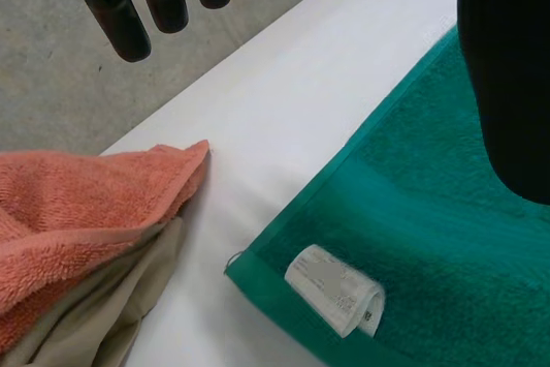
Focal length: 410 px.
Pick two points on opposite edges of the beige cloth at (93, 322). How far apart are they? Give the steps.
Real size ≈ 4.9 cm
Edge pixels: (66, 296), (125, 353)
Size in the image = √((125 - 66)² + (353 - 296)²) = 82 px
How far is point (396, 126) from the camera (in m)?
0.284
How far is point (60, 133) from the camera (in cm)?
59.0
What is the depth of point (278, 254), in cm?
24.3
